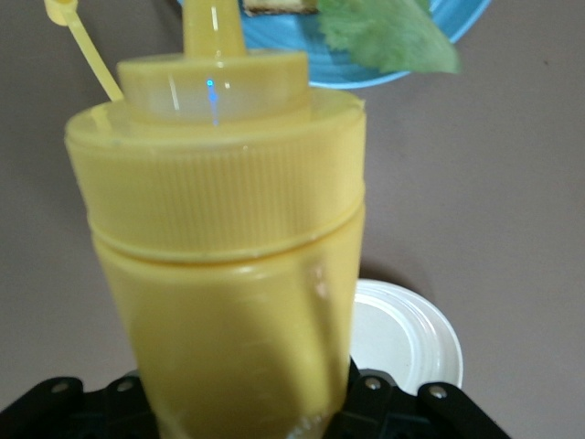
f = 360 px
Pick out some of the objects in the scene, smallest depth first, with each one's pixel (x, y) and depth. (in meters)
- green lettuce leaf: [386, 36], 0.184 m
- blue plate: [329, 69], 0.198 m
- white plastic lid: [397, 332], 0.274 m

